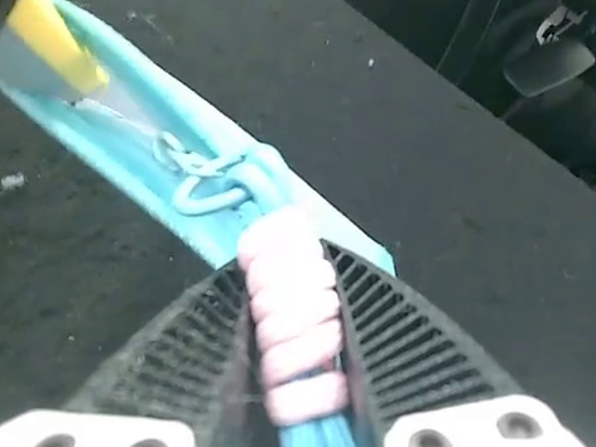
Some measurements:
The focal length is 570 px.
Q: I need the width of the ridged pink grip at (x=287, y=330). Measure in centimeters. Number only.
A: 1.7
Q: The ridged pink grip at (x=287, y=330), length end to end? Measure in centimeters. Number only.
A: 4.0
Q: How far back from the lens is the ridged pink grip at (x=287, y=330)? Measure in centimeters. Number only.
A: 10.9
